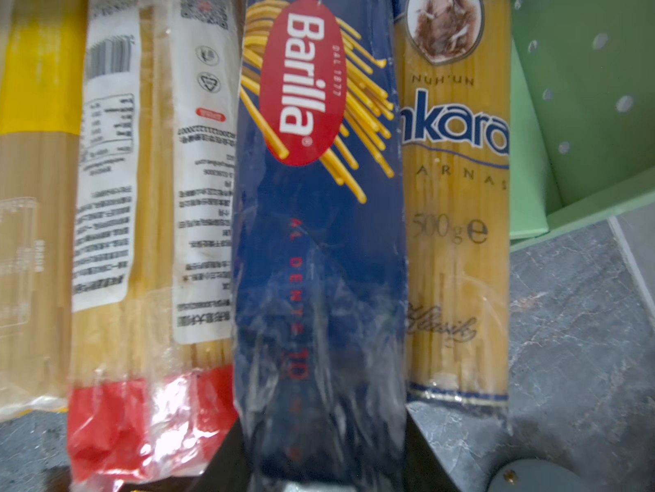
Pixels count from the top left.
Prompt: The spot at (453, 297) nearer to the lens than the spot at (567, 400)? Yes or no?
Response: yes

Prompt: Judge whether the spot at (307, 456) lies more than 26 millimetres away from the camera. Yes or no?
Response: yes

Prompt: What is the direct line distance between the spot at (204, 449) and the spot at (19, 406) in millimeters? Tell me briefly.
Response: ~82 millimetres

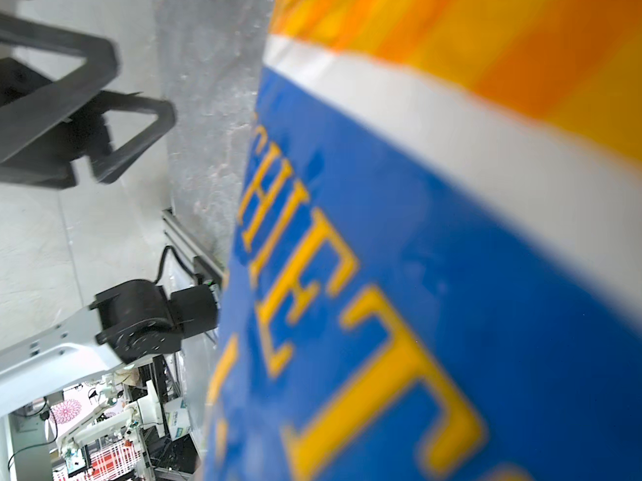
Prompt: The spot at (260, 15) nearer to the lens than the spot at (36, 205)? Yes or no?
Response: yes

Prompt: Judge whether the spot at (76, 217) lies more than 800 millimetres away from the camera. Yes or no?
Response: no

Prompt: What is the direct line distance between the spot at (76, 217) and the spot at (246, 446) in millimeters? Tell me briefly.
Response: ~691 millimetres

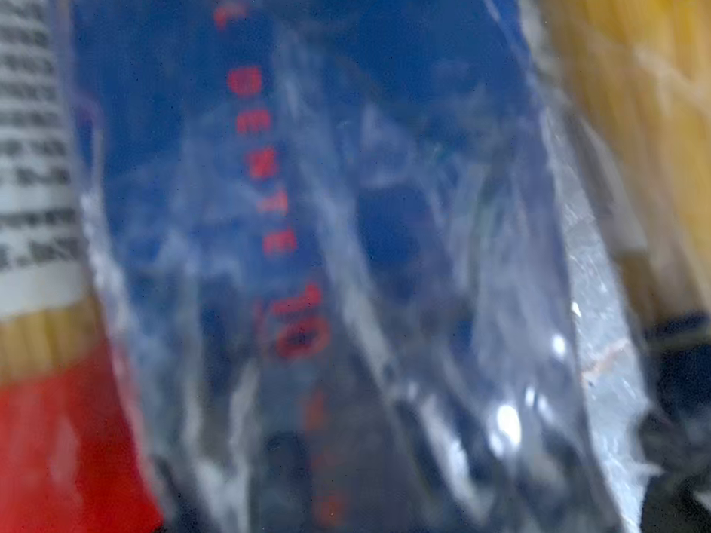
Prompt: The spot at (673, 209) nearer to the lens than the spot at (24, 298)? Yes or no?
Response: yes

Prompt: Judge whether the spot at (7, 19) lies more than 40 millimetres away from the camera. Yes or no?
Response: yes

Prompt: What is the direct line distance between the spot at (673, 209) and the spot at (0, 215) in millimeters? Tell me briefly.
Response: ~99 millimetres

